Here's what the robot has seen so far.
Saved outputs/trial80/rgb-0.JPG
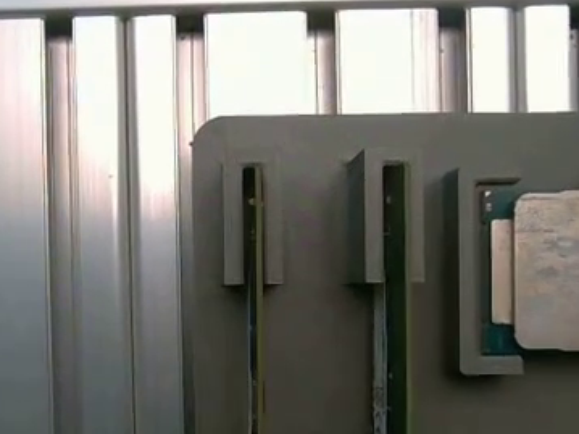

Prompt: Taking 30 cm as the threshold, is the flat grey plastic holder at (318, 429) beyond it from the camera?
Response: no

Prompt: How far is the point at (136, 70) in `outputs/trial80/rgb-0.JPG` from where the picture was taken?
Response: ~19.7 cm

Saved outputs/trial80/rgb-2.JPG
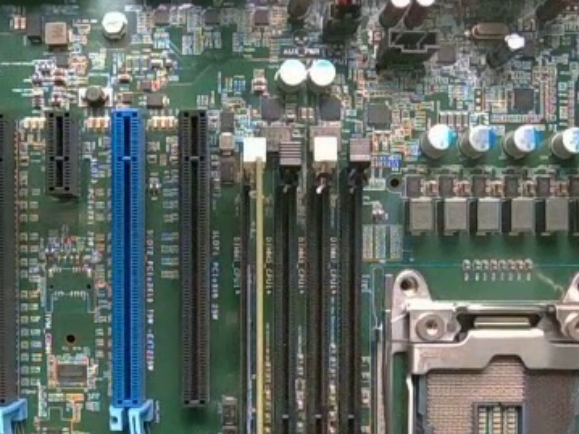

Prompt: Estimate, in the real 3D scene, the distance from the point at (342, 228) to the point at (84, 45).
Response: ~10.1 cm

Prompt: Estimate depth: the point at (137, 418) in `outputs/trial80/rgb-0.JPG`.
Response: ~18.4 cm

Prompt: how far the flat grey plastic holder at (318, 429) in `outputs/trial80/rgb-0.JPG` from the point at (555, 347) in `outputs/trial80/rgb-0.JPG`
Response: ~6.9 cm

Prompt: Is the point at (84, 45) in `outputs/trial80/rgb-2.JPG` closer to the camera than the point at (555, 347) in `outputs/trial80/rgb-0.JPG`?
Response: no

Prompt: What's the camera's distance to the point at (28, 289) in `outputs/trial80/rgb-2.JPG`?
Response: ~19.5 cm

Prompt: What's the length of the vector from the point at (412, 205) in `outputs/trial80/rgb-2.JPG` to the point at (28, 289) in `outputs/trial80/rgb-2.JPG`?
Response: ~12.5 cm

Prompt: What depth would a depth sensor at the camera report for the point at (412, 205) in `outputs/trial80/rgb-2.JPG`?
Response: ~20.5 cm

